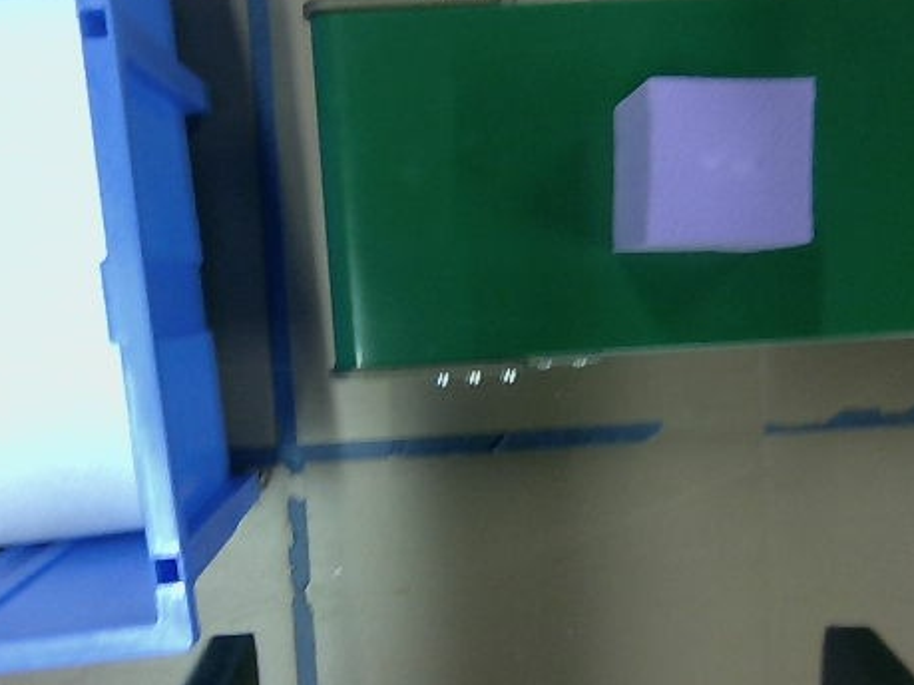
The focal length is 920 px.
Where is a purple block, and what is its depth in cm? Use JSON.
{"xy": [715, 152], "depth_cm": 34.0}
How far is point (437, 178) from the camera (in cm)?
38.1
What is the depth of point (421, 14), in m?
0.38
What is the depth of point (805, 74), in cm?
38.3
